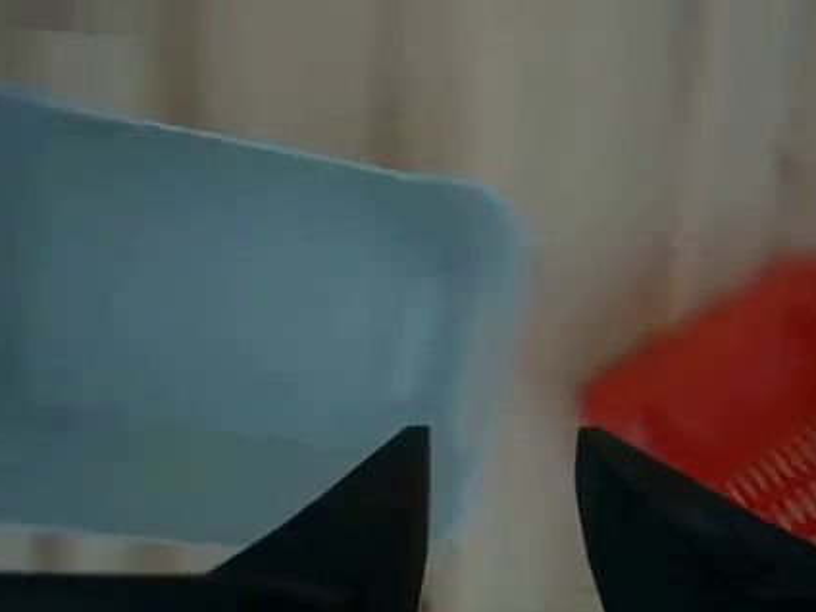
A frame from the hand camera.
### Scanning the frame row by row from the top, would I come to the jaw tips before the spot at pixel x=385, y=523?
Yes

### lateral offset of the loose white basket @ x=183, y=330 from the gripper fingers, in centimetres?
12.5 centimetres left

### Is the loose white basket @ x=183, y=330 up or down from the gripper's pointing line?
Down

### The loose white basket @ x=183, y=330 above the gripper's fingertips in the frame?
Yes

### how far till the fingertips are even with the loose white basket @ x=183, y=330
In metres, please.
Around 0.151 metres

